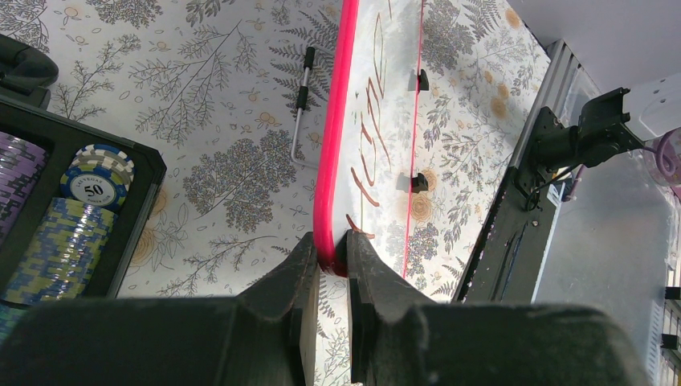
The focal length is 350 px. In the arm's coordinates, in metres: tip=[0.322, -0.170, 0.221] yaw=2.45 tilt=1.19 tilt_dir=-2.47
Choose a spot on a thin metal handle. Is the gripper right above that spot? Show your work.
Thin metal handle: pixel (301, 105)
Going straight down, the gripper lands at: (238, 267)
Gap right in the picture ≈ 0.054 m
Gap up in the picture ≈ 0.180 m
Picture right, in the arm's axes = (cos(yaw), sin(yaw)) = (cos(2.45), sin(2.45)) = (-0.770, 0.638)
Picture up, in the arm's axes = (-sin(yaw), cos(yaw)) = (-0.638, -0.770)
Move = gap right * picture right + gap up * picture up = 0.054 * (-0.770, 0.638) + 0.180 * (-0.638, -0.770) = (-0.156, -0.104) m
New position = tip + move = (0.322, -0.170) + (-0.156, -0.104) = (0.166, -0.274) m
Length of the move = sqrt((-0.156)^2 + (-0.104)^2) = 0.187 m
Lined up (within 0.02 m)? 0.187 >= 0.02, so no
